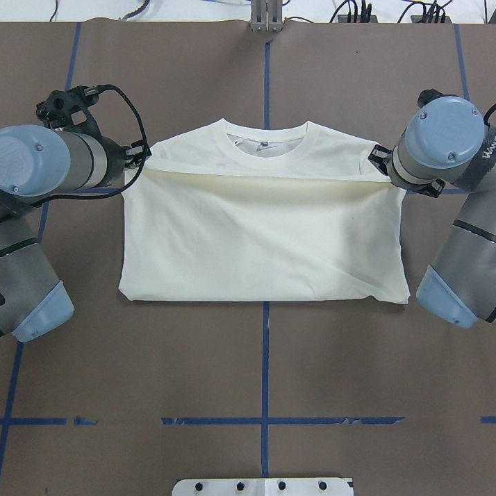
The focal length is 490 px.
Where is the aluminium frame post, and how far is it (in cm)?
(266, 15), 99.2 cm
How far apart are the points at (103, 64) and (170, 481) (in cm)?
79.3
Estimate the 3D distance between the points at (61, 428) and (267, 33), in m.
0.841
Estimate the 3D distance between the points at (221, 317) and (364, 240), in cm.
27.8
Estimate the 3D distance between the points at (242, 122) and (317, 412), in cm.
55.5
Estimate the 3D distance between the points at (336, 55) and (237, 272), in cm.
52.4
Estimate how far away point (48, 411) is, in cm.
76.0
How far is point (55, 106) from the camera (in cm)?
67.3
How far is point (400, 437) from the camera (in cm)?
75.6
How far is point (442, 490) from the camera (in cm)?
72.6
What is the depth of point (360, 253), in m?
0.832
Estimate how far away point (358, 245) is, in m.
0.838
